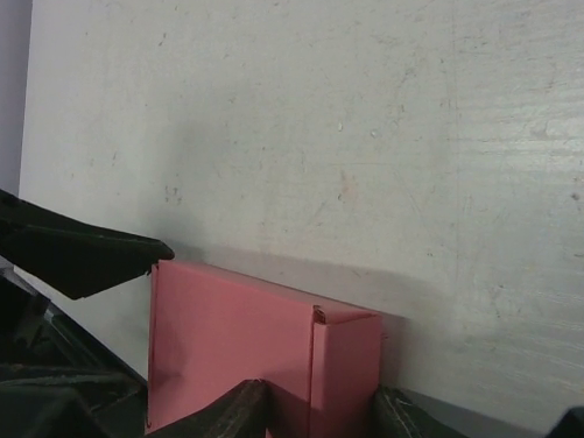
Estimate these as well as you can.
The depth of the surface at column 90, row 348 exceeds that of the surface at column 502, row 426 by 217 mm.
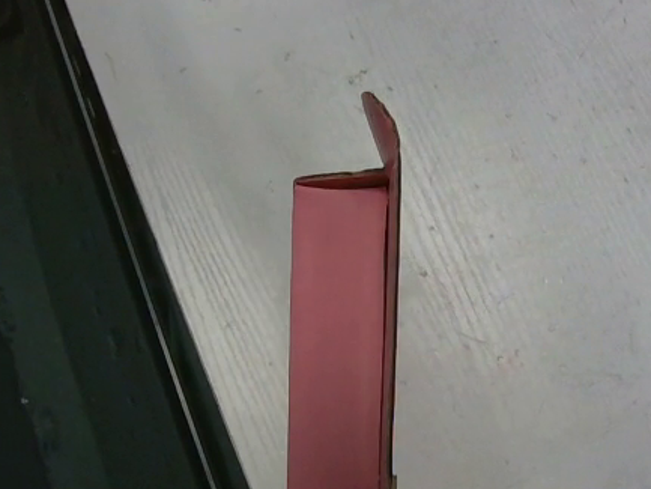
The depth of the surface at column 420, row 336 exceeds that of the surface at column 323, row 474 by 129 mm.
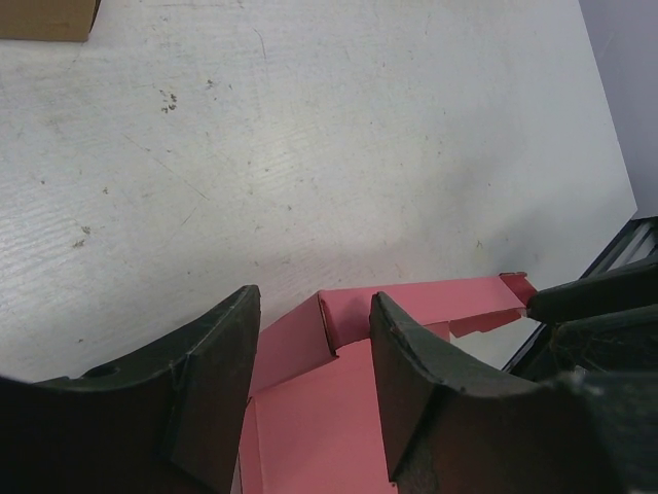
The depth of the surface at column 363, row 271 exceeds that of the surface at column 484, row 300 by 58 mm.
